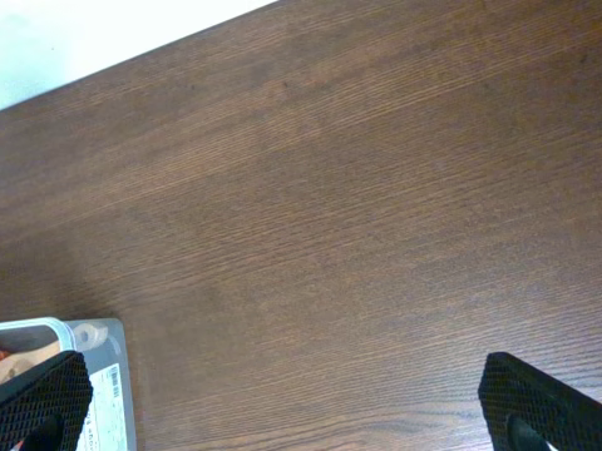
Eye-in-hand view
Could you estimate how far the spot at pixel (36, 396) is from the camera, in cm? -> It's about 7.3 cm away.
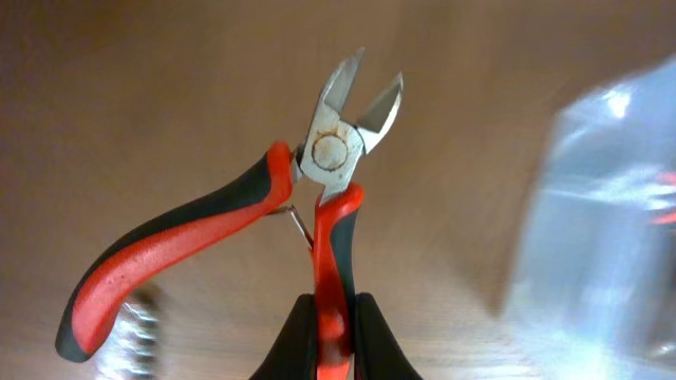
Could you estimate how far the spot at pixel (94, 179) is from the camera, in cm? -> It's about 23.1 cm away.
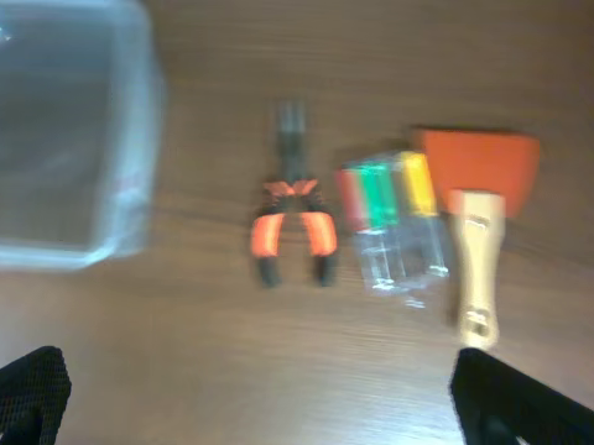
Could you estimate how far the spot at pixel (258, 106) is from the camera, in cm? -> It's about 36.9 cm away.
